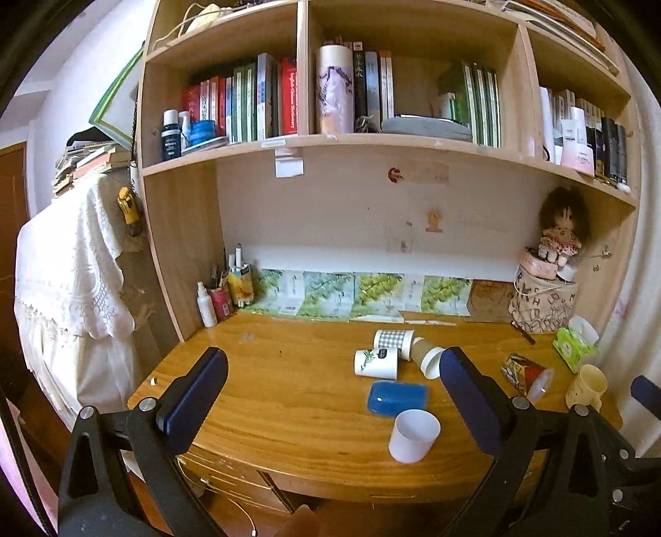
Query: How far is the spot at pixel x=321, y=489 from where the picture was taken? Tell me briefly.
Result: About 318 mm from the camera.
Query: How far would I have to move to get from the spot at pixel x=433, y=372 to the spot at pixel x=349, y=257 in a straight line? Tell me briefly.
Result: Straight line: 389 mm.
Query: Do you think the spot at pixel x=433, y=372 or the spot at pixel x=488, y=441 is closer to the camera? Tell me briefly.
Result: Closer: the spot at pixel x=488, y=441
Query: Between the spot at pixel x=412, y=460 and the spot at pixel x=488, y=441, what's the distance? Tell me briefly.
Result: 338 mm or so.
